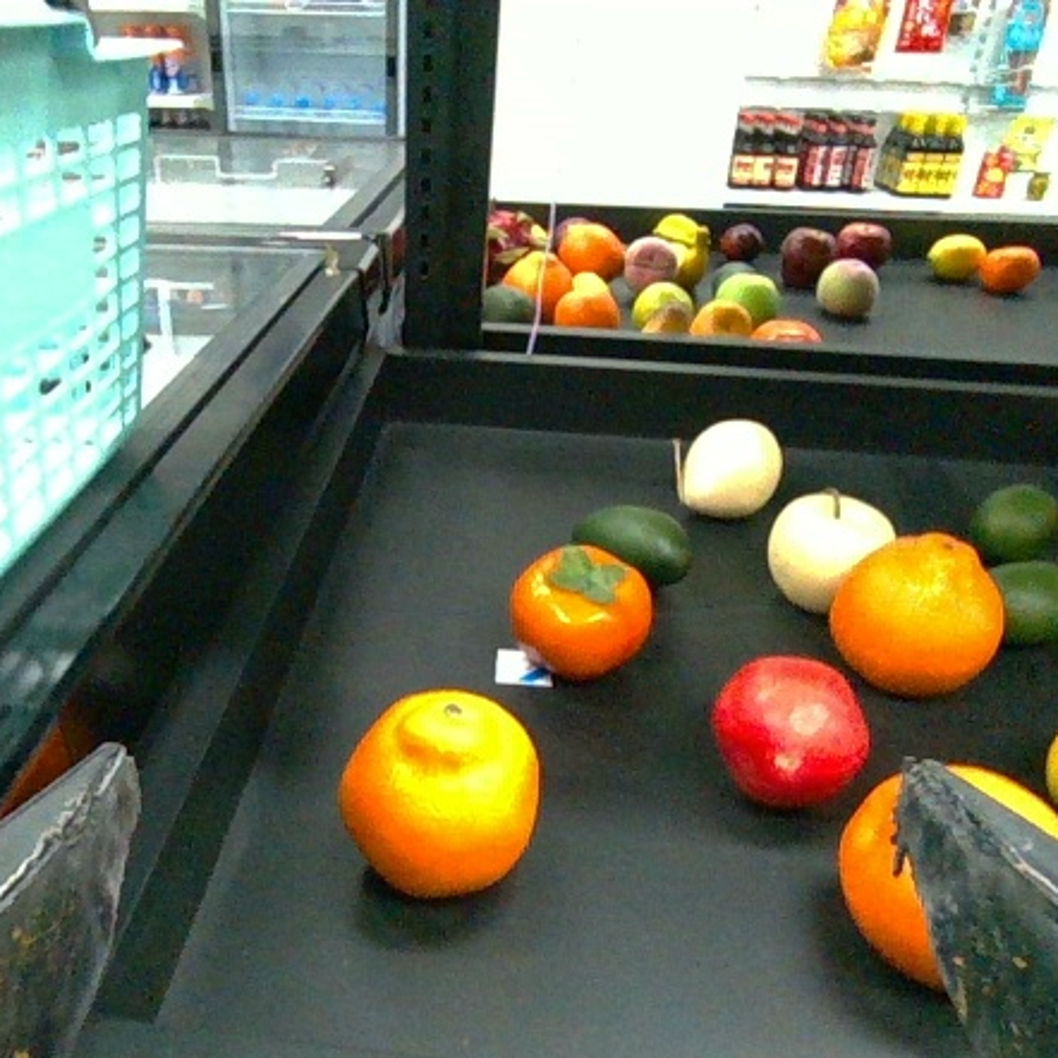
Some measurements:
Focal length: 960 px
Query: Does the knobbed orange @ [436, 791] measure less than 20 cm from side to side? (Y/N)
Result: Y
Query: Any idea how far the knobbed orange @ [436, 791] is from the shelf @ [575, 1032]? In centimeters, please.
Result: They're about 12.3 cm apart.
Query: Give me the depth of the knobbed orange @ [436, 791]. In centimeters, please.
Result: Somewhere near 45.3 cm.
